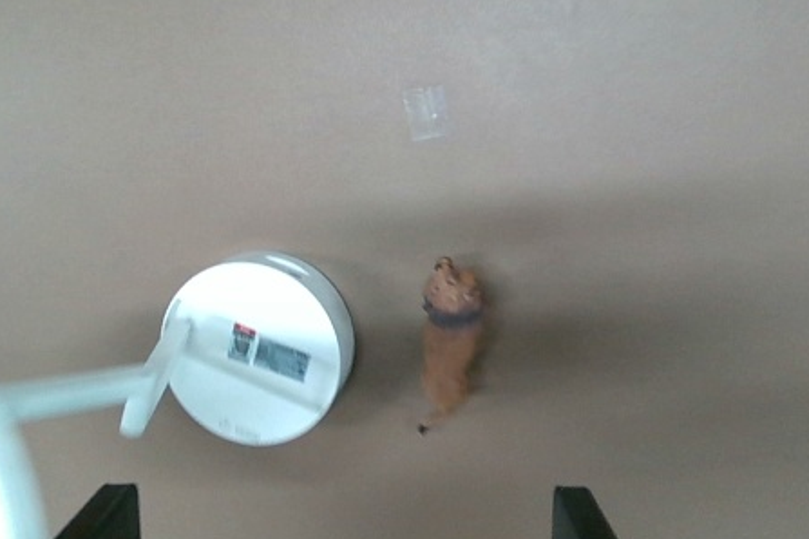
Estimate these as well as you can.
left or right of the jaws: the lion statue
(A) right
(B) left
A
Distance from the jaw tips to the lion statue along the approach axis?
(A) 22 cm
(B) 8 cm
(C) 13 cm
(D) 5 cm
A
